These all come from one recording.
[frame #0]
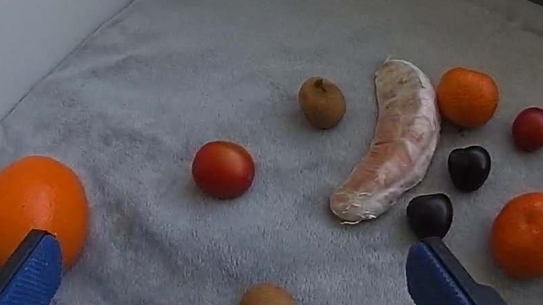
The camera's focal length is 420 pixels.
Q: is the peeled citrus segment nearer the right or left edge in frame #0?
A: Right.
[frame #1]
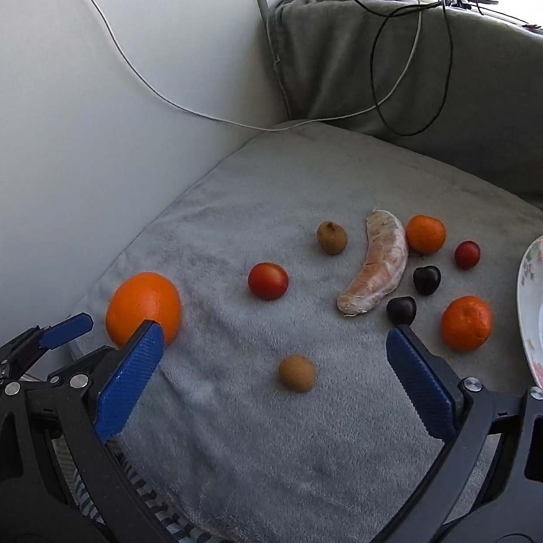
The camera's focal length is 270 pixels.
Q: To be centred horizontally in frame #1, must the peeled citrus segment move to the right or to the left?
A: Left.
